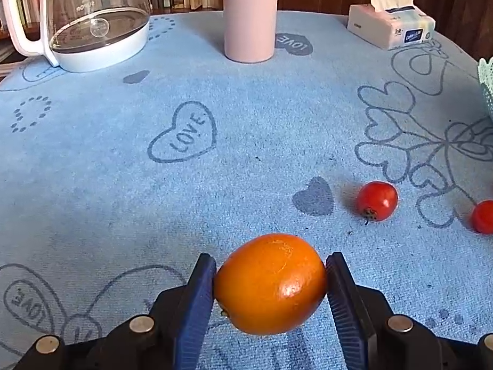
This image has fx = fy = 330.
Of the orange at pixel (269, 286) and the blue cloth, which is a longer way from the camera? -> the blue cloth
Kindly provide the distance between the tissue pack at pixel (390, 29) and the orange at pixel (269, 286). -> around 17.5 in
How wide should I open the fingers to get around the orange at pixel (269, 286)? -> around 1.5 in
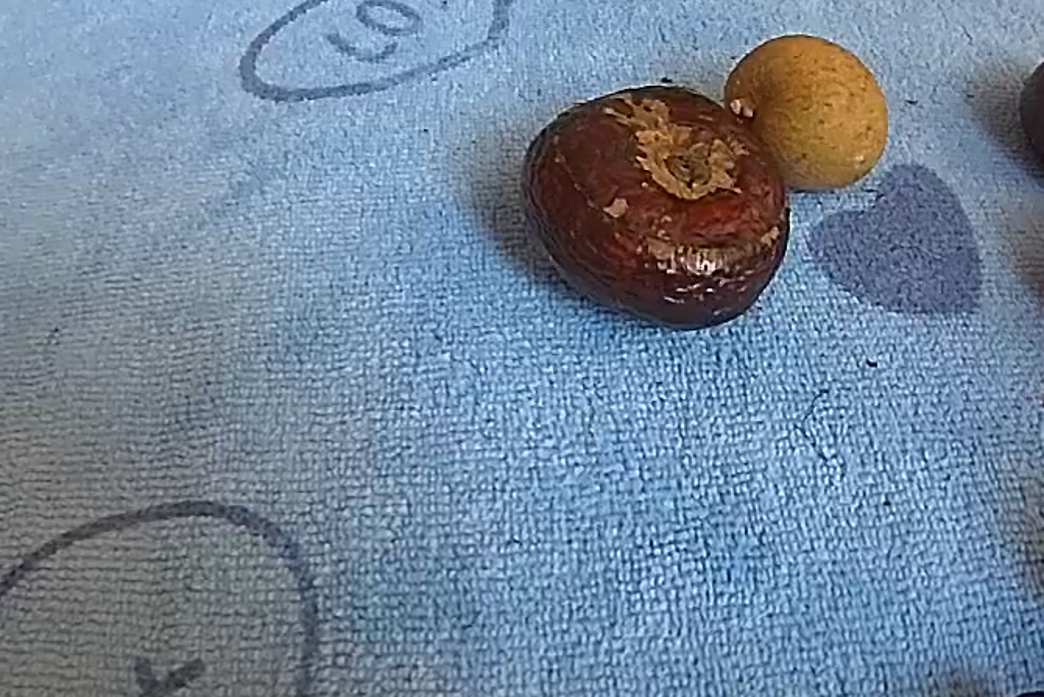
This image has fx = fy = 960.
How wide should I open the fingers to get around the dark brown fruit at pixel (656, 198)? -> around 1.6 in
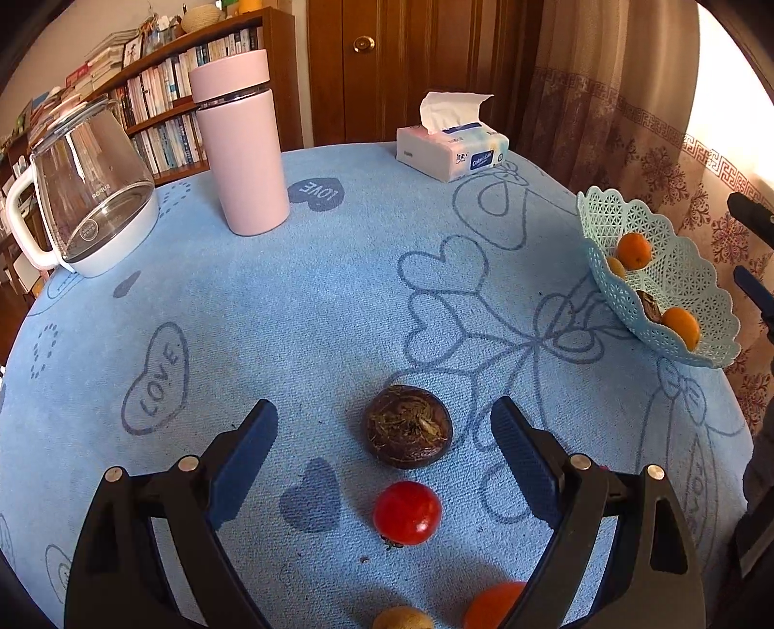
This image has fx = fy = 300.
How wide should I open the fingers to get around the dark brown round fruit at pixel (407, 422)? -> around 1.5 in
